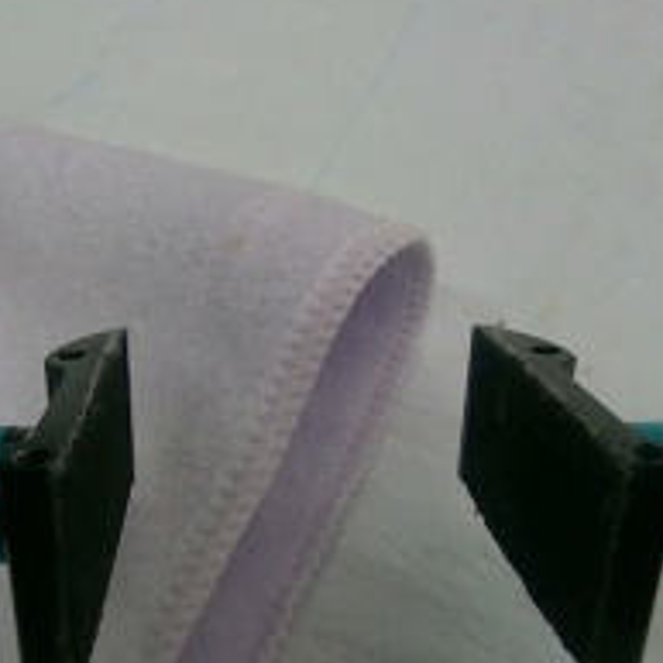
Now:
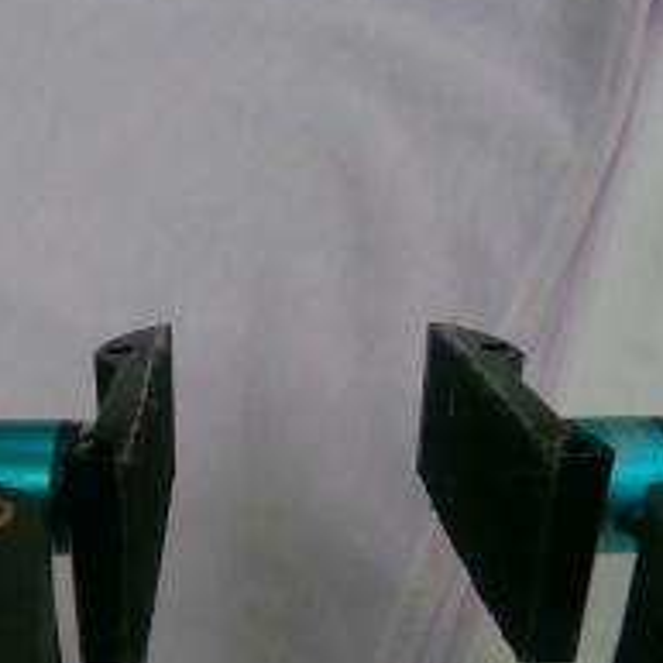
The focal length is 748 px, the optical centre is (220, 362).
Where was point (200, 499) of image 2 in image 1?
out of view
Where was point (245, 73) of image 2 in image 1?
[101, 89]
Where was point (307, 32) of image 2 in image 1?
[176, 38]
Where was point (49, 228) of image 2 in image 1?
out of view
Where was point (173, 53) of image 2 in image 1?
[27, 66]
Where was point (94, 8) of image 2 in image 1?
out of view
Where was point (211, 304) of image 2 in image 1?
[21, 376]
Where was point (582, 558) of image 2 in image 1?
on the gripper
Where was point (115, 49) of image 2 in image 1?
out of view
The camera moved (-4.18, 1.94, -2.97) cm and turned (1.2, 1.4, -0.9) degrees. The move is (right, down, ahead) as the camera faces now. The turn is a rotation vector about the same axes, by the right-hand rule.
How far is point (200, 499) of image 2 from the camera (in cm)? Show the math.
Same point in image 1: out of view, so can't triangulate
Estimated depth: about 15.4 cm
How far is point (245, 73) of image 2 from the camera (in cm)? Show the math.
Same point in image 1: (101, 89)
Lens distortion: small
Without the rotation = (101, 89) rotated by (-1.2, -1.4, 0.9) degrees = (87, 104)
Disparity in x = 87 - 245 = -158 px
Pixels from centre = 87 - 220 = -133 px
Depth = (focal length * move right - pixels from centre * move ahead) / disparity = (748 * (-4.18) - (-133) * (-2.97)) / (-158) = (-3126.64 - 395.01) / (-158) = -3521.65 / (-158) = 22.3 cm
